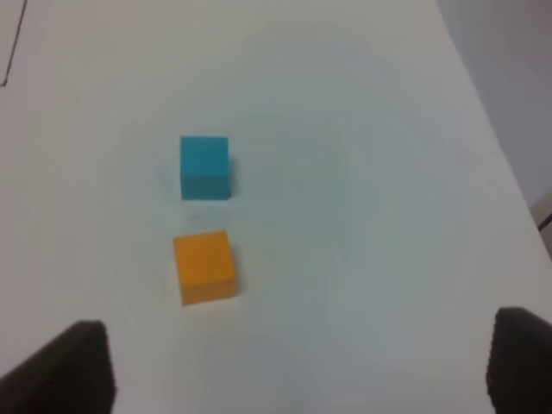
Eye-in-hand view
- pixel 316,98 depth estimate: 55 cm.
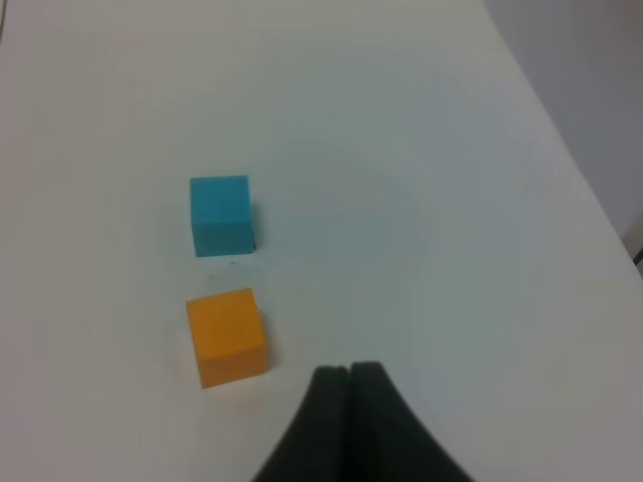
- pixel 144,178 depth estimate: 48 cm.
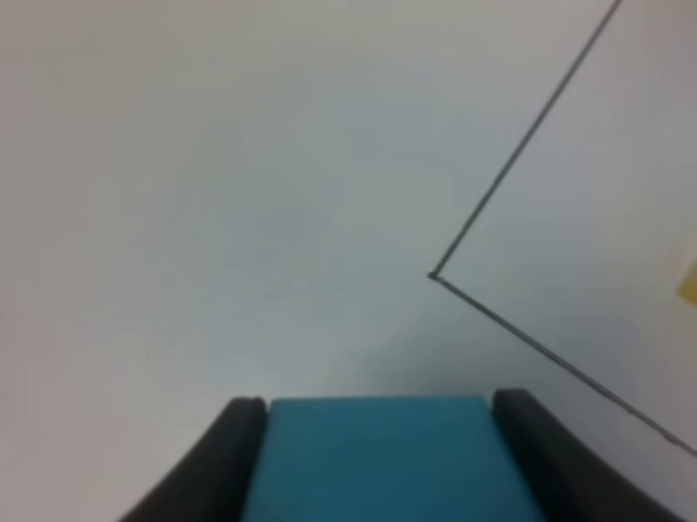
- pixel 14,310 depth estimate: 29 cm.
